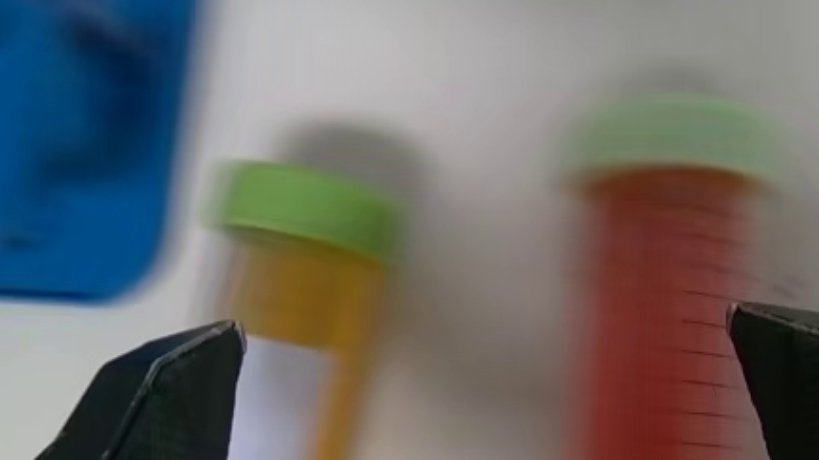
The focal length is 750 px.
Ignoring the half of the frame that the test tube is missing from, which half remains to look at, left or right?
right

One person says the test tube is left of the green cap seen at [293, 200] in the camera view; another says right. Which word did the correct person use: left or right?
right

